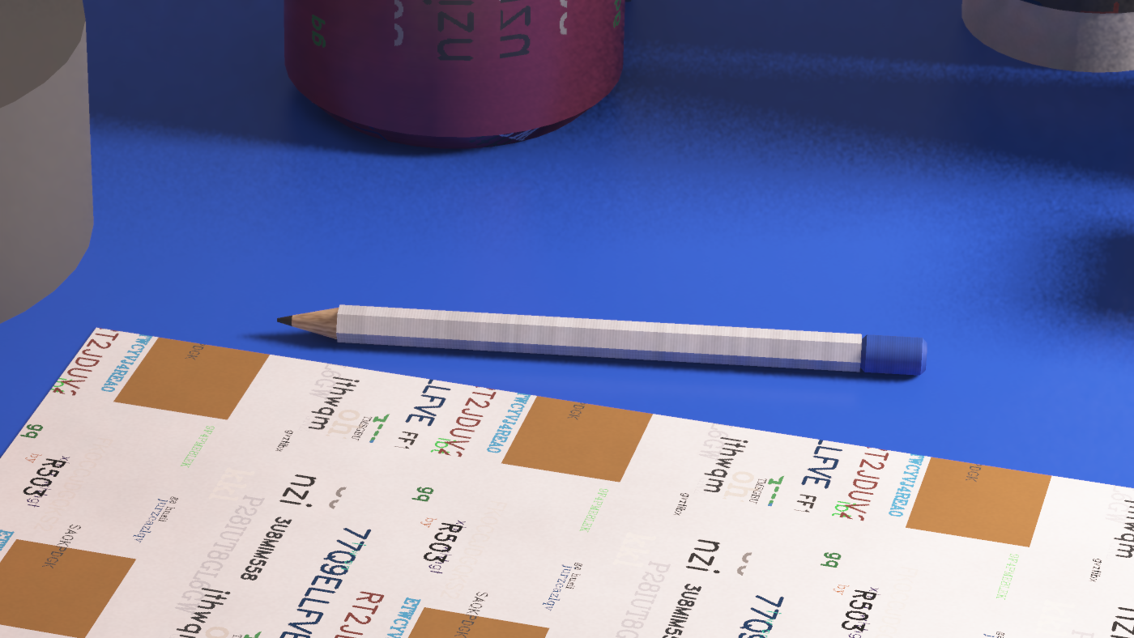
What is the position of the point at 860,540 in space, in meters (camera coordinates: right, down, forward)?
(0.055, 0.042, 0.790)

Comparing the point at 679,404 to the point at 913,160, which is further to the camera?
the point at 913,160

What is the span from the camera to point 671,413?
829 millimetres

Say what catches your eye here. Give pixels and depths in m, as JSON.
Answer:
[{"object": "pencil", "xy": [616, 339], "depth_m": 0.843}]

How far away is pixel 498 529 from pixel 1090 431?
0.402 ft

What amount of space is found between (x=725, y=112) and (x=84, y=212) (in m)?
0.15

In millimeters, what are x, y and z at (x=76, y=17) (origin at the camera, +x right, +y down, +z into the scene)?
(-101, -62, 868)

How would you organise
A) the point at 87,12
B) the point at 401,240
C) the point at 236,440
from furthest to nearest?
the point at 87,12
the point at 401,240
the point at 236,440

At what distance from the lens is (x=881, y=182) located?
3.001ft

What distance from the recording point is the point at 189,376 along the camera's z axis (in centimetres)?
83.7

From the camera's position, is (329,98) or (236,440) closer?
(236,440)

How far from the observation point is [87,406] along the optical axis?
0.83 meters

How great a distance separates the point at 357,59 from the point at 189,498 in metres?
0.15

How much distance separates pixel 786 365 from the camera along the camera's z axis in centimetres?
84.3

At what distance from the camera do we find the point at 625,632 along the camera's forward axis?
2.497 feet

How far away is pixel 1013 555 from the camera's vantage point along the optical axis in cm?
78.6

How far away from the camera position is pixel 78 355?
0.84 meters
